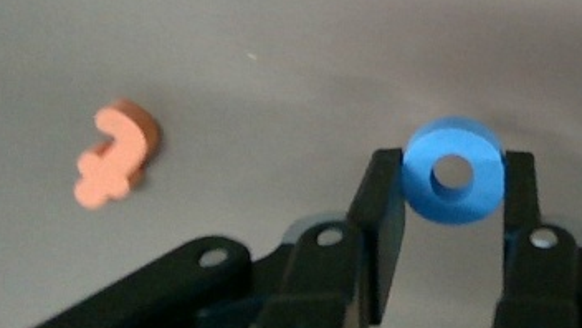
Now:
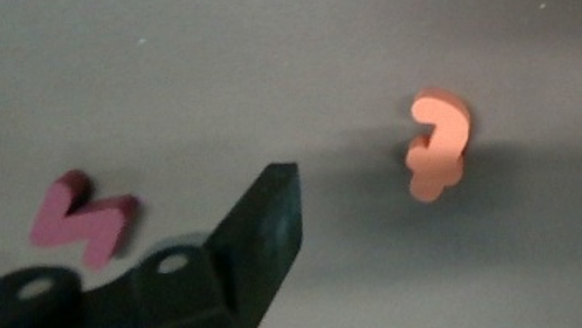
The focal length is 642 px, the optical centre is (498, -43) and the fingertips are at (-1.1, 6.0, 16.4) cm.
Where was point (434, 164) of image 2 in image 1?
[104, 171]
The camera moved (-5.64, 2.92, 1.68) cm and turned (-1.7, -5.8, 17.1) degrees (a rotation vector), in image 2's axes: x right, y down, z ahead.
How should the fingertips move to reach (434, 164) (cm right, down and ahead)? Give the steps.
Match in image 1: (104, 171)
Lens distortion: small
Without the rotation = (104, 171) rotated by (1.7, 5.8, -17.1) degrees = (262, 231)
Parallax in x = 262 − 434 = -172 px
Pixels from centre = 262 − 498 = -236 px
Depth = (focal length × move right − pixels from centre × move ahead) / parallax = (642 × (-5.64) − (-236) × 1.68) / (-172) = (-3620.88 − (-396.48)) / (-172) = -3224.4 / (-172) = 18.7 cm
Right of the camera = (x − centre x) × depth / focal length = (434 − 498) × 18.7 / 642 = -1.9 cm
Down from the camera = (y − centre y) × depth / focal length = (164 − (-43)) × 18.7 / 642 = 6.0 cm
From the fingertips = (right, down, depth) − fingertips = (-1.9, 6.0, 18.7) − (-1.1, 6.0, 16.4) = (-0.8, 0.0, 2.3) cm
Between the fingers? no
